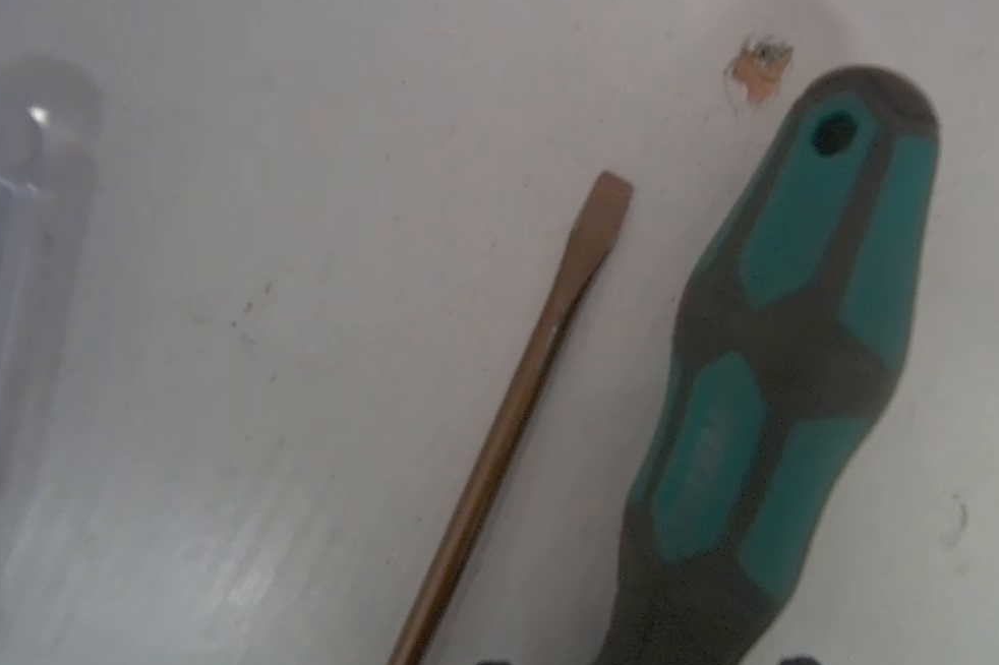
Input: The gripper should point straight at the screwdriver at 795,312. How far must it move in each in-plane direction?
Output: Right by 2.5 centimetres and up by 4.6 centimetres
Input: What is the forward (approach-axis) distance from the jaw tips to the screwdriver at 795,312?
Output: 1.2 centimetres
